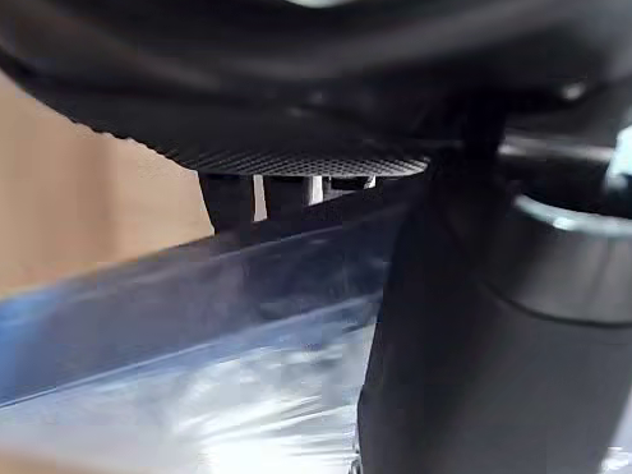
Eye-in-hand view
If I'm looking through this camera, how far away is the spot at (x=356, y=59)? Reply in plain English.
That's 6.0 cm.
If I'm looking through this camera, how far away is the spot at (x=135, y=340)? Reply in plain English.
That's 9.5 cm.
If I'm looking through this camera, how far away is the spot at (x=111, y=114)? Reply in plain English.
That's 7.2 cm.
